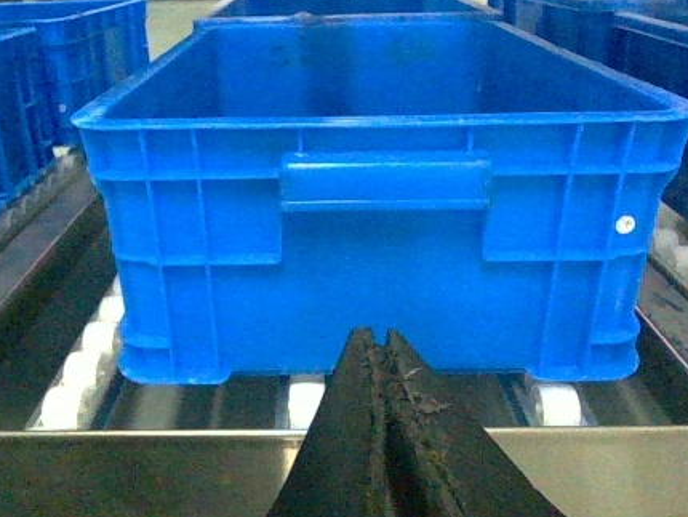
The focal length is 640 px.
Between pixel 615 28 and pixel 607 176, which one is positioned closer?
pixel 607 176

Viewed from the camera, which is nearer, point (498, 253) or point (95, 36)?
point (498, 253)

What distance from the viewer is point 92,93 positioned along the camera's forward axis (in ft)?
2.782

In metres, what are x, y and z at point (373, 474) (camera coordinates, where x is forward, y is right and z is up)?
(0.070, 0.003, -0.023)

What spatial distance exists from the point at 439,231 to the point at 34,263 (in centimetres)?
34.2

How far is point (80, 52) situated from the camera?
0.821 m

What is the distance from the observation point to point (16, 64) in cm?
67.4

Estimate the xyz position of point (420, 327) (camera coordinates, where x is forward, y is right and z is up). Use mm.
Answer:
(372, 43, -39)

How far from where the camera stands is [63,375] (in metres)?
0.411

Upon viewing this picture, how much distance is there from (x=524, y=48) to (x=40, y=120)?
54.9cm

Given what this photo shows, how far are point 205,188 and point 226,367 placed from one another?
0.369 feet

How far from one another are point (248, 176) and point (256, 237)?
0.036 metres

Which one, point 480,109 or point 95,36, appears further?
point 95,36

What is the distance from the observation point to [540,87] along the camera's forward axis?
0.554 meters

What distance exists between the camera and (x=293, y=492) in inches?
2.67

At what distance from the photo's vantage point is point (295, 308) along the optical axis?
0.362m

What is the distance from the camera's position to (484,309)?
36.8 cm

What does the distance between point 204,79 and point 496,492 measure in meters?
0.587

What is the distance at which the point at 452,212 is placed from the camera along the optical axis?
13.27 inches

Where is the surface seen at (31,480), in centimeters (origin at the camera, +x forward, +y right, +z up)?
(33.5, -16.6, -11.8)

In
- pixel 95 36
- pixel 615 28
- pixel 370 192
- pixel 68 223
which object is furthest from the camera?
pixel 95 36

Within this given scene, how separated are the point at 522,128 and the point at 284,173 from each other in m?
0.119

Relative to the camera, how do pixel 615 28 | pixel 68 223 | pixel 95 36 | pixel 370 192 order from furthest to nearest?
pixel 95 36, pixel 615 28, pixel 68 223, pixel 370 192
